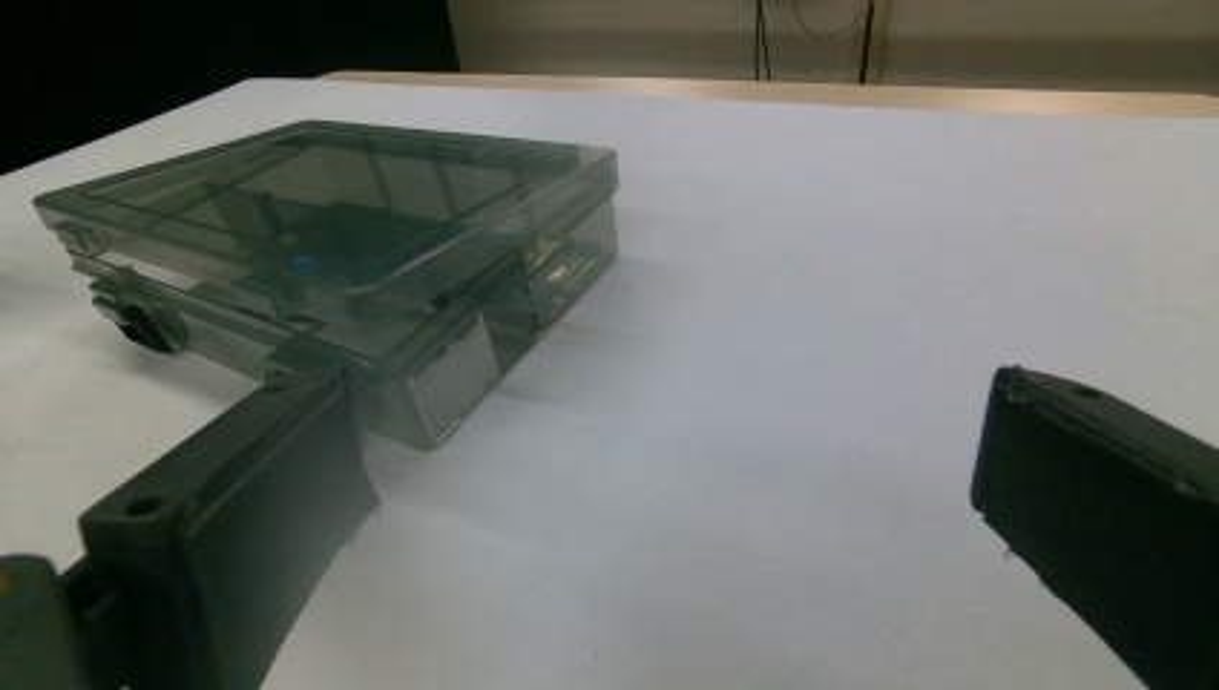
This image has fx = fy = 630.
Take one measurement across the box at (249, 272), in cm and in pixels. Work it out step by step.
True size ≈ 20.3 cm
Endpoints: (73, 256), (571, 303)
Apparent size = √((571 − 73)² + (303 − 256)²) = 500 px
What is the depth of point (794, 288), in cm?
24.2
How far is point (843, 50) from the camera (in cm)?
138.3
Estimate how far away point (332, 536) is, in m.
0.083
